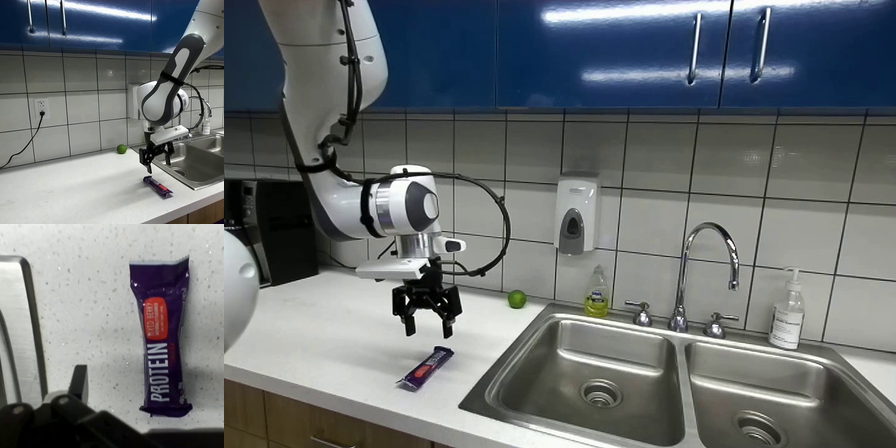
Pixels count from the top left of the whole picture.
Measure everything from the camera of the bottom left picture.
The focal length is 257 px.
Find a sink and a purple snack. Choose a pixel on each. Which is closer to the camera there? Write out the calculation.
Sink: at (16, 308), depth ≈ 24.5 cm
Purple snack: at (163, 341), depth ≈ 21.9 cm
Compare the depths: 21.9 < 24.5
Answer: purple snack
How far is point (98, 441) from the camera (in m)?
0.09
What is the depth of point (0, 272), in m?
0.23
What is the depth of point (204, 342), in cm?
23.5
